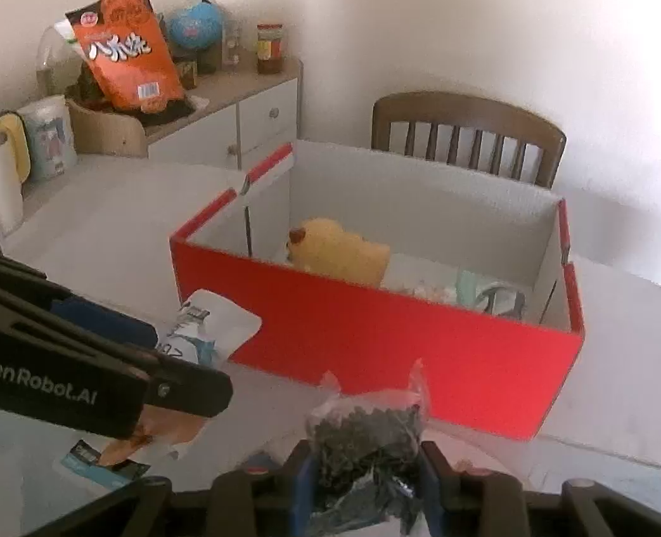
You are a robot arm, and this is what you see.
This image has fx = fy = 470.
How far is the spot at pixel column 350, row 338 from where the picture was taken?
It's roughly 0.306 m from the lens.
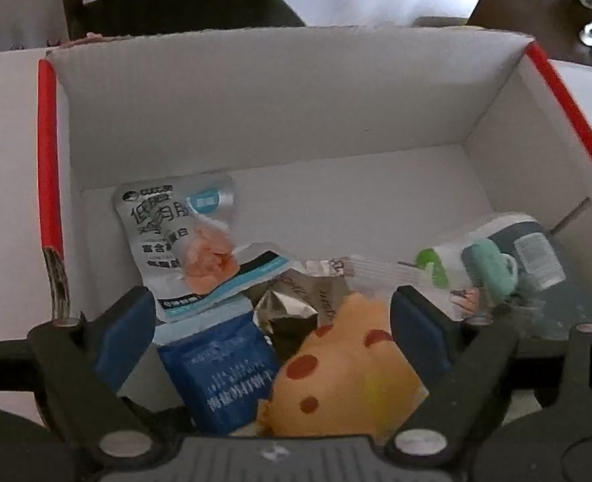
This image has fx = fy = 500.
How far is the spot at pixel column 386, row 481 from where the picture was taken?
It's roughly 0.057 m from the lens.
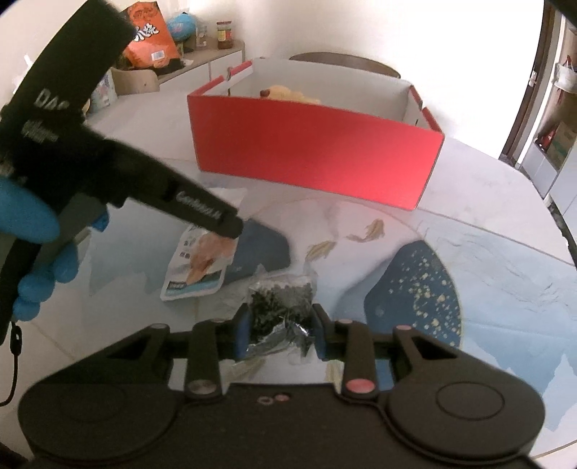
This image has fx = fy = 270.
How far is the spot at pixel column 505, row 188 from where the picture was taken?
It's roughly 0.361 m from the lens.
